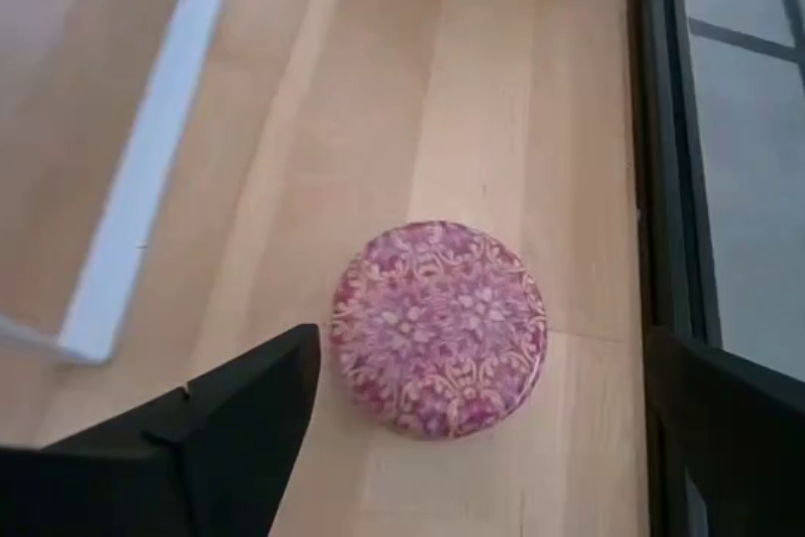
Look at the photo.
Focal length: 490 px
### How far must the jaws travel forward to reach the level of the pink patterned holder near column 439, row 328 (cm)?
2.6 centimetres

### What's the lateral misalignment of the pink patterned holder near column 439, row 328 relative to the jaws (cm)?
left by 1.2 centimetres

